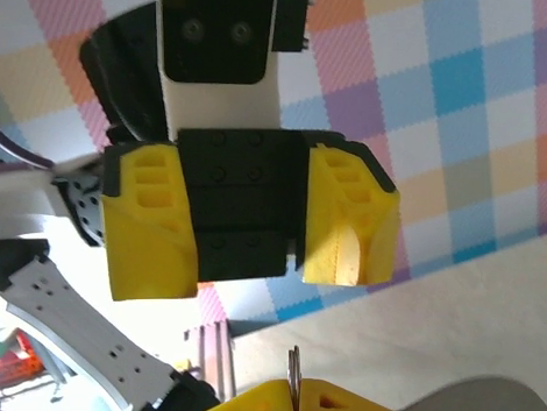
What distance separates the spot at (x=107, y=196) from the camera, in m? Roughly 0.139m from the viewpoint.
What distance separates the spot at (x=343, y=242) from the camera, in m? Roughly 0.150m from the viewpoint.
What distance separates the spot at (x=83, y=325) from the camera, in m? Roughly 0.459m from the viewpoint.
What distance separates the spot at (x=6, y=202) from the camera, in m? Roughly 0.371m from the viewpoint.
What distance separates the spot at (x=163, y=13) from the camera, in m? Roughly 0.170m from the viewpoint.
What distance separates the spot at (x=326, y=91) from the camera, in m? Roughly 0.703m from the viewpoint.
